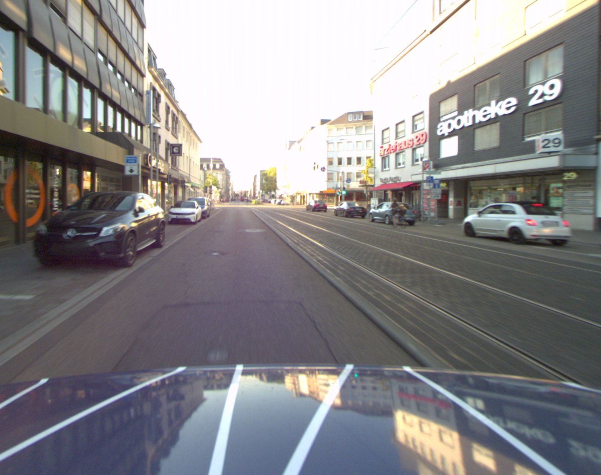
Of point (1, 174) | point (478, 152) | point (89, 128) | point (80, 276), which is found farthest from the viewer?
point (478, 152)

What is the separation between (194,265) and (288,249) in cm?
344

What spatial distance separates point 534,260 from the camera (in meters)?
9.72

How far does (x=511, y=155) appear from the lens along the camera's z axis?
2196 cm

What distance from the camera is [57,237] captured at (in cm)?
658

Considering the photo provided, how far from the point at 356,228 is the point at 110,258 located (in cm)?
1393

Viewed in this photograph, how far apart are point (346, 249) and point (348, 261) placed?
6.45ft

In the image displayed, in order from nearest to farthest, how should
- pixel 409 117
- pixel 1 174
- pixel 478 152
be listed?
pixel 1 174 < pixel 478 152 < pixel 409 117

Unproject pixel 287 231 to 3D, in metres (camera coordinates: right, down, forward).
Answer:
(-0.79, -0.30, 15.63)

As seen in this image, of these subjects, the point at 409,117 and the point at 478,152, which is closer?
the point at 478,152

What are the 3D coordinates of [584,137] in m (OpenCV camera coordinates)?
(13.07, -4.87, 17.84)

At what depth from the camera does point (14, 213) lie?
8.23 metres

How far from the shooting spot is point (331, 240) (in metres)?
12.8

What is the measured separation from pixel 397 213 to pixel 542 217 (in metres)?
6.86

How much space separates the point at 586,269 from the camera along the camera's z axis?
874cm

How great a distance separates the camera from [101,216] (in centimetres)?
688

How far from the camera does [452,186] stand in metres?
27.6

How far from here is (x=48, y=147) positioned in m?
7.50

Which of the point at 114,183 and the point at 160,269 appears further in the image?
the point at 114,183

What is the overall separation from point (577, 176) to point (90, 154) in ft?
72.0

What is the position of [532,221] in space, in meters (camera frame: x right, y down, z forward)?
(7.62, -0.66, 12.73)

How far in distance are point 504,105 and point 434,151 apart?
7532mm

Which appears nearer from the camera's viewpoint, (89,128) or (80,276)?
(80,276)
